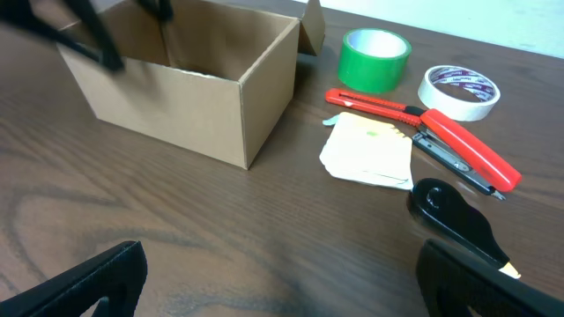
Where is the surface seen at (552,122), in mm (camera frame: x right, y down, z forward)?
(337, -43, 350)

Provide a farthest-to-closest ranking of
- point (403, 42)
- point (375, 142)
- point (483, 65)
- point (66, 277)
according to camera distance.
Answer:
point (483, 65) > point (403, 42) > point (375, 142) > point (66, 277)

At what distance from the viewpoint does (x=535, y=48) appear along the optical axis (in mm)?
478

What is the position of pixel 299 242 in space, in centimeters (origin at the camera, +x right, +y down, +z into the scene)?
(1.6, 7.0, 23.4)

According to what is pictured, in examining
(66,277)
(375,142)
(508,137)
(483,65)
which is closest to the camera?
(66,277)

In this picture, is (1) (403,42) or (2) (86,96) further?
(1) (403,42)

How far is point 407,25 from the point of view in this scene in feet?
1.773

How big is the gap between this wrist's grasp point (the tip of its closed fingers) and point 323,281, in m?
0.137

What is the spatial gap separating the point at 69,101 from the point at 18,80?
0.310ft

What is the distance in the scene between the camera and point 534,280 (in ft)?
0.717

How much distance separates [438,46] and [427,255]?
499 mm

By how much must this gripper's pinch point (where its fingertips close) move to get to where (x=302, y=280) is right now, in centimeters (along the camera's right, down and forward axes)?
(1.8, 5.7, 11.9)

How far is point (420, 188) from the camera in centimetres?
25.5

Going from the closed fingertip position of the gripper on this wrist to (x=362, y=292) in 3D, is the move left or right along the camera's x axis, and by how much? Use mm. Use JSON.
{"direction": "right", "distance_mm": 61}

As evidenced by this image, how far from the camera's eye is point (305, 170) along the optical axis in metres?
0.286

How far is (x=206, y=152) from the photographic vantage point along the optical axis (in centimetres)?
28.9

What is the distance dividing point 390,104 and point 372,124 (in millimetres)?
64

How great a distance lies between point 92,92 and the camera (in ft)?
0.972

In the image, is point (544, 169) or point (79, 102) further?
point (79, 102)

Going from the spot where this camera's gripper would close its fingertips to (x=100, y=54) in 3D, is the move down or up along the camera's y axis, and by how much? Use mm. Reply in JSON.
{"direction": "up", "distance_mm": 108}

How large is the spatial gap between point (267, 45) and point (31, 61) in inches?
13.75

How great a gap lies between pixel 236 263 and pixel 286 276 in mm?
40

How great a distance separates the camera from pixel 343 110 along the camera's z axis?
1.151 feet

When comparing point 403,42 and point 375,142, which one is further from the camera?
point 403,42

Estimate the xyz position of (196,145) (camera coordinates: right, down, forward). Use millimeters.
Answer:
(-83, -12, 287)

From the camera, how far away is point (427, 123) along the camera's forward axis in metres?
0.287

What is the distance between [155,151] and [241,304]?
177mm
